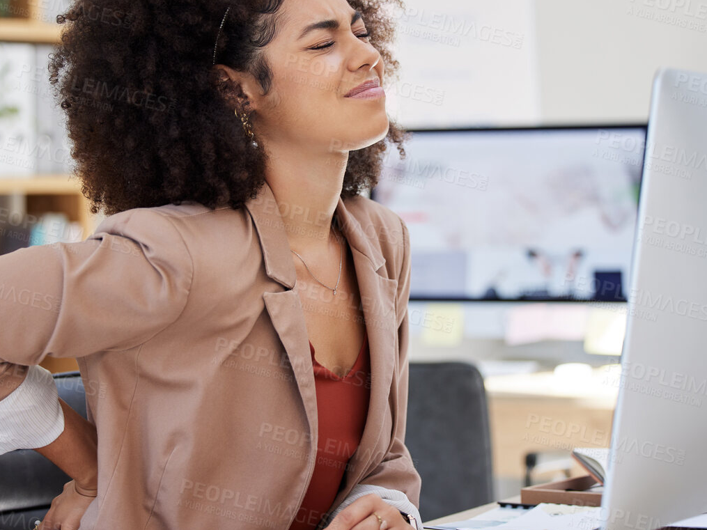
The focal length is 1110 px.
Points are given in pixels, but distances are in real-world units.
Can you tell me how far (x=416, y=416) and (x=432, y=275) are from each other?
867 millimetres

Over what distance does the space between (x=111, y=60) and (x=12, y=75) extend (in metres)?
1.75

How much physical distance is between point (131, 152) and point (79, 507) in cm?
48

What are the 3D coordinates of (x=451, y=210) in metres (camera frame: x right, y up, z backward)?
(0.26, 0.14, -2.95)

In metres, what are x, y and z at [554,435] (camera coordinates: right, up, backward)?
(0.53, -0.45, -2.95)

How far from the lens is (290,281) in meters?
1.40

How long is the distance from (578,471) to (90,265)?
5.47 ft

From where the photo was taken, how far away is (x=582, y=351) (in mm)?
3579

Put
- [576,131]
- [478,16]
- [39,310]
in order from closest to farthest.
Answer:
[39,310]
[576,131]
[478,16]

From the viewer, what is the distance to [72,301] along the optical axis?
1240 millimetres

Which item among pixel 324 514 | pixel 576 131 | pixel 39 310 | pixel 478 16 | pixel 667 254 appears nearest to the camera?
pixel 667 254

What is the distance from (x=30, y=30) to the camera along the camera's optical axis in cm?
315

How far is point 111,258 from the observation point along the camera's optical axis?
1283mm

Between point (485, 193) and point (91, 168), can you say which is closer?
point (91, 168)

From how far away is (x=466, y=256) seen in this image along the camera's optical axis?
9.62ft

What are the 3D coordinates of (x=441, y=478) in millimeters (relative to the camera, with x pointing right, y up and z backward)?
(164, -399, -2092)

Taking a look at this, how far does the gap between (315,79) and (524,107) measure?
229cm

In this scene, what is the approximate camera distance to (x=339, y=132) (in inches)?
58.5

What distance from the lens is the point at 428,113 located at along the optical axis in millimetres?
3750

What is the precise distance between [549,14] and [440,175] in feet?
3.73

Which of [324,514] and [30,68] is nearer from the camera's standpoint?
[324,514]

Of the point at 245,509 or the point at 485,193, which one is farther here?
the point at 485,193

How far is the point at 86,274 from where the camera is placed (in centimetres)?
126
